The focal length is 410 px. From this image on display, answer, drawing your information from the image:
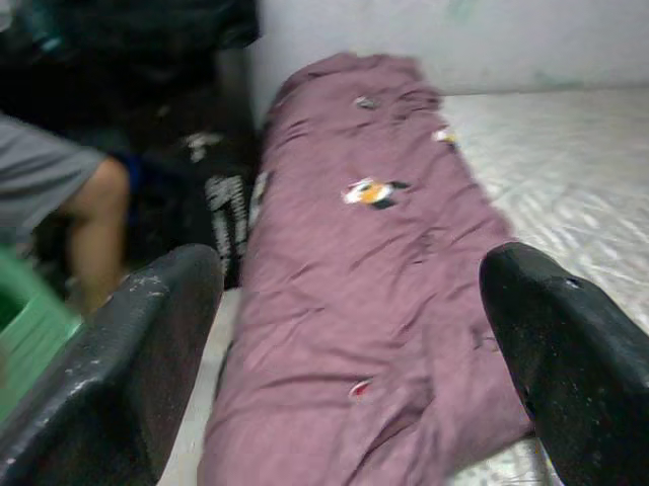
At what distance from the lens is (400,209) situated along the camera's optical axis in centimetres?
76.0

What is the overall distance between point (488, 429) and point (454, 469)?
0.159 ft

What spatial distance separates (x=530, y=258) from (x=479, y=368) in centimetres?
37.1

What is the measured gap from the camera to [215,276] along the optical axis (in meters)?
0.101

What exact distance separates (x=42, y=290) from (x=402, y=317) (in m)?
0.749

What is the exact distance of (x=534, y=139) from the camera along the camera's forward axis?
1.052 metres

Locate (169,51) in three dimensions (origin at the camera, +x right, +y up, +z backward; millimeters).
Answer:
(-357, 435, -931)

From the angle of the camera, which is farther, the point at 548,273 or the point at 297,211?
the point at 297,211

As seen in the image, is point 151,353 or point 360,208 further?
point 360,208

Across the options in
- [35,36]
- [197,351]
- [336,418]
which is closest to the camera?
[197,351]

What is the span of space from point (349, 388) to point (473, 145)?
792 mm

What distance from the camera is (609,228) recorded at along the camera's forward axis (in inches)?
28.30

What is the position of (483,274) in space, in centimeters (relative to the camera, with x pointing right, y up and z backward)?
(3.8, -0.8, -10.1)

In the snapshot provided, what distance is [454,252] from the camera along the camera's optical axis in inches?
25.39

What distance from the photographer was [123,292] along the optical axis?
0.232 feet

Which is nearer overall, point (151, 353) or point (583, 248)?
point (151, 353)

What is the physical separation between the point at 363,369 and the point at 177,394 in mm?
407

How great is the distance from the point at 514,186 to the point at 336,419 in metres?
0.652

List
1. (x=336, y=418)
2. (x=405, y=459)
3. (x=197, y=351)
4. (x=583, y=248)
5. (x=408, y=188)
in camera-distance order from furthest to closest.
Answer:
(x=408, y=188) > (x=583, y=248) > (x=336, y=418) > (x=405, y=459) > (x=197, y=351)

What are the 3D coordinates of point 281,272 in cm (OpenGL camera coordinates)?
(-7.1, -4.6, -63.2)

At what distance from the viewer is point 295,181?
0.871 meters

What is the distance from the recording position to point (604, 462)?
0.201 feet

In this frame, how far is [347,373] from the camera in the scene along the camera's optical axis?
1.516 ft
